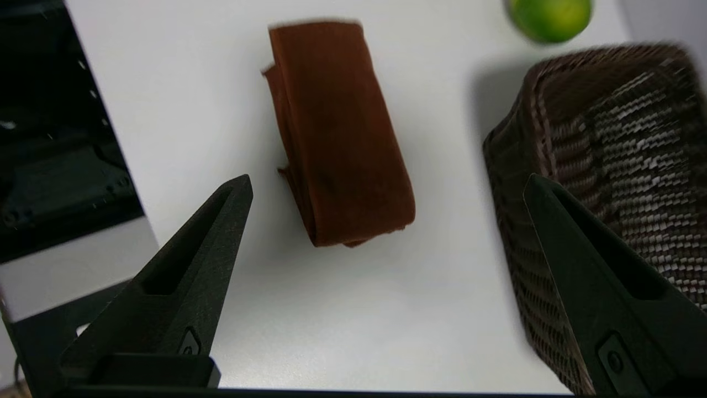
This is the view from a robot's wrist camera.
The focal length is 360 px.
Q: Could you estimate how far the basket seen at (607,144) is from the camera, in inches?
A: Roughly 15.6 in
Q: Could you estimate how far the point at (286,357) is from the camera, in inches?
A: Roughly 11.4 in
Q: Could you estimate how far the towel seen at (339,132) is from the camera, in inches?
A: Roughly 11.2 in
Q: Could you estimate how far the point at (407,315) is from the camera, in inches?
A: Roughly 13.0 in
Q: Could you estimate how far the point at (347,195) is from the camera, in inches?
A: Roughly 11.0 in
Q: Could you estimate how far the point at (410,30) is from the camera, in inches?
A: Roughly 14.3 in
